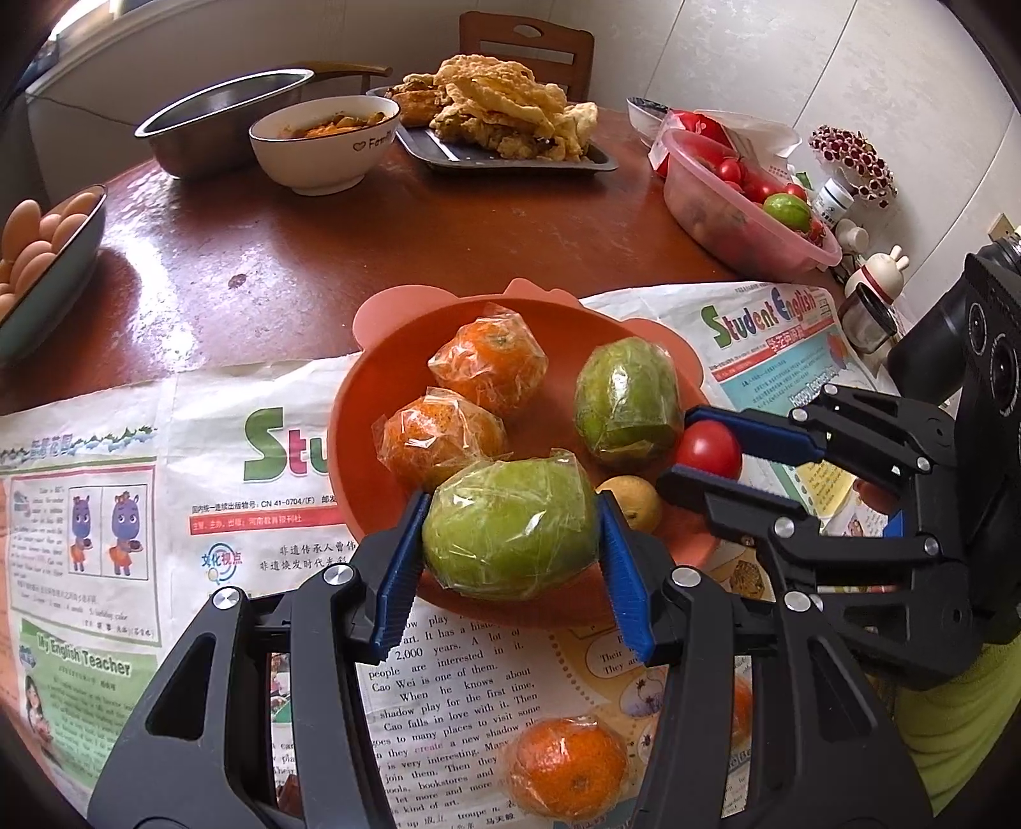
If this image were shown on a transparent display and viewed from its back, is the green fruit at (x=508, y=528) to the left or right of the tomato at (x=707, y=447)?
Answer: Right
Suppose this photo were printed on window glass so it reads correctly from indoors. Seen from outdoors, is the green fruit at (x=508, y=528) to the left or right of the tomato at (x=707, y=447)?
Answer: Right
